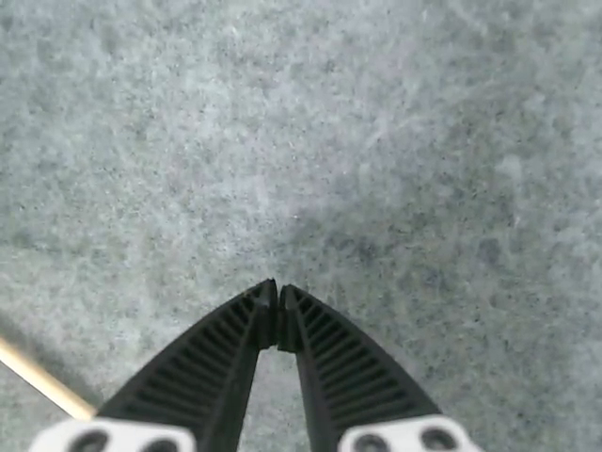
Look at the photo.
(1) i need the depth for the point at [530, 369]
Answer in metres.
Solution: 0.131
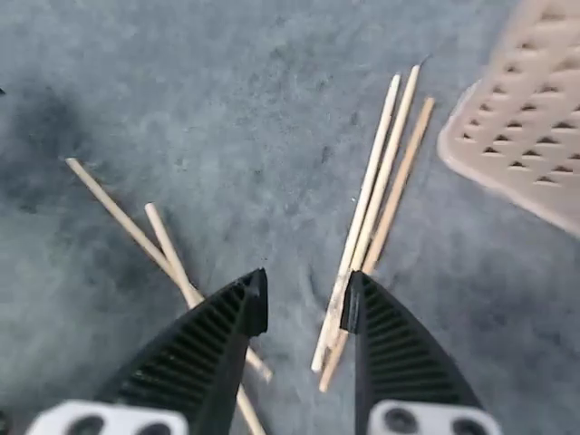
(2) i need the depth for the point at [184, 184]
Answer in metres.
Solution: 0.276
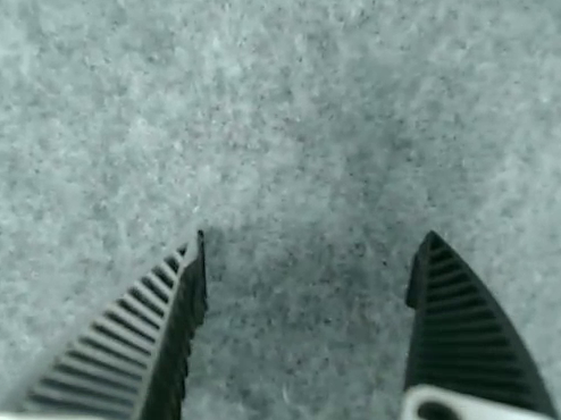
(3) i need the depth for the point at [50, 57]
Answer in metres.
Solution: 0.105
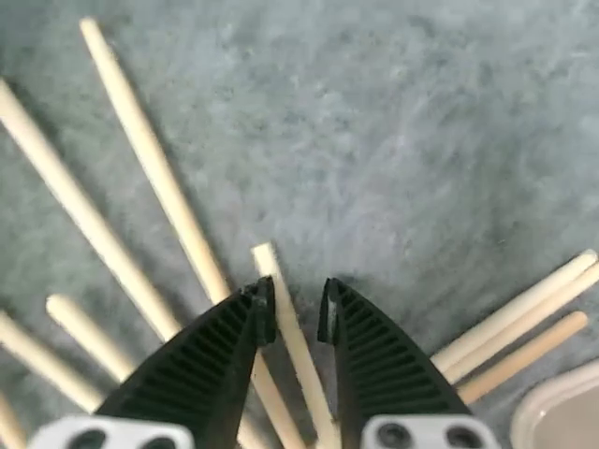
(4) i need the depth for the point at [430, 217]
Answer in metres.
Solution: 0.130
